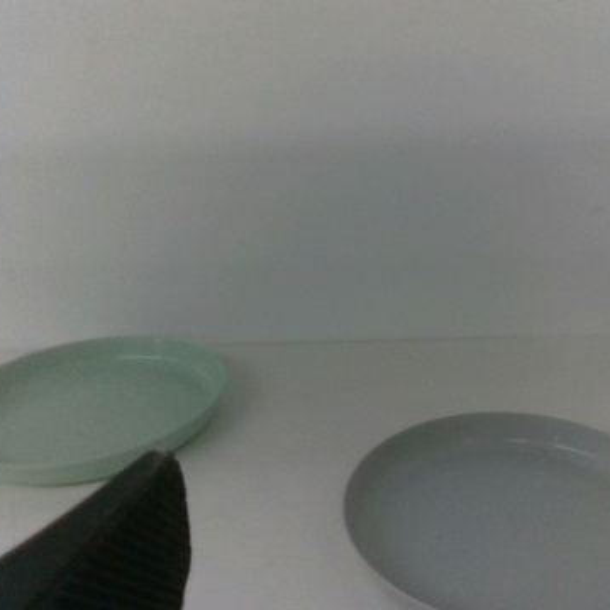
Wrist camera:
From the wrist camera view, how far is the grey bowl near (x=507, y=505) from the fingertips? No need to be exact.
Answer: 13 in
